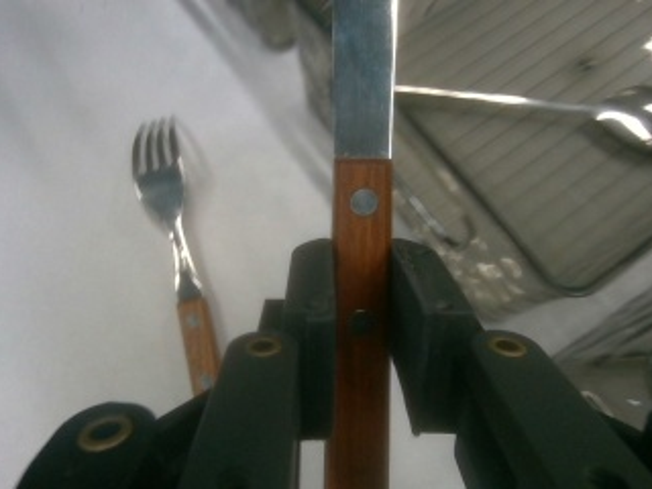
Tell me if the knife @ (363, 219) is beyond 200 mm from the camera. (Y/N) N
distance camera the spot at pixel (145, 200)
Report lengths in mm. approximately 215 mm
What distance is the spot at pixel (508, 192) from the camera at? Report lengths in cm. approximately 21.4 cm
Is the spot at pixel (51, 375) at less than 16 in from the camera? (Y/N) Y
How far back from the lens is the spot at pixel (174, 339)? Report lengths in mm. approximately 204 mm
